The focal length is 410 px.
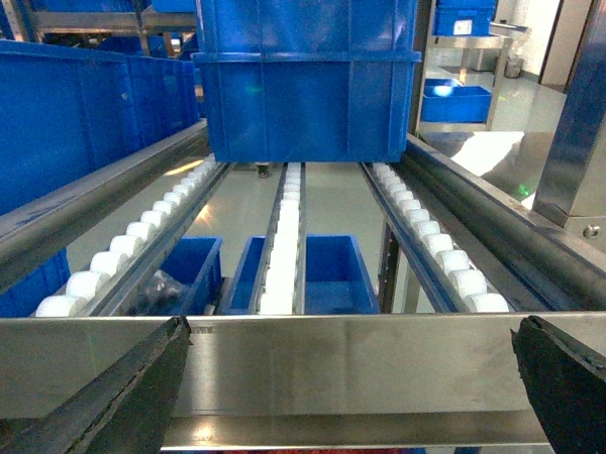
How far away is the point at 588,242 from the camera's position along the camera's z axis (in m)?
0.33

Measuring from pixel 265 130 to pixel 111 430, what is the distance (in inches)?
24.83

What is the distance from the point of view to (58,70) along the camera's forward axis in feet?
1.62

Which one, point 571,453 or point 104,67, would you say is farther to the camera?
point 104,67

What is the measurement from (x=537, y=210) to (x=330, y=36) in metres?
0.40

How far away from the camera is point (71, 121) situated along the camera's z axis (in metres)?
0.53

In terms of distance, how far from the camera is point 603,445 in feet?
0.24

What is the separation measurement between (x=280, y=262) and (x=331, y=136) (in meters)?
0.38

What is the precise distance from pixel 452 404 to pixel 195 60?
0.58 m

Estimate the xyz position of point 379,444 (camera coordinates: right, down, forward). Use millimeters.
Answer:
(49, 139, 253)

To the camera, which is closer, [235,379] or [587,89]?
[235,379]

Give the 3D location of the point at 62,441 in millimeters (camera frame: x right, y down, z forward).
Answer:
(-37, 33, 62)

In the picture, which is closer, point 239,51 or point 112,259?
point 112,259

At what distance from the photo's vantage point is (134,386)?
0.248 feet

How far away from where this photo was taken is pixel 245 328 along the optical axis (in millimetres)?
217

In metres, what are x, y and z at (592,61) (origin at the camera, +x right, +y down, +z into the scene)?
(0.213, -0.123, 0.295)

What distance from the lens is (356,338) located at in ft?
0.71

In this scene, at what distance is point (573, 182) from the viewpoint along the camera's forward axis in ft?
1.05

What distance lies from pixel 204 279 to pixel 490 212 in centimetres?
82.2

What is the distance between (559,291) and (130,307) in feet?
1.15

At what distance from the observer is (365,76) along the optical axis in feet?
2.06

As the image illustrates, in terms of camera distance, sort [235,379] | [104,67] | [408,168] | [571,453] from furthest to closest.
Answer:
[408,168]
[104,67]
[235,379]
[571,453]

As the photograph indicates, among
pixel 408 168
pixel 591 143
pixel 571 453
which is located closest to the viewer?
pixel 571 453
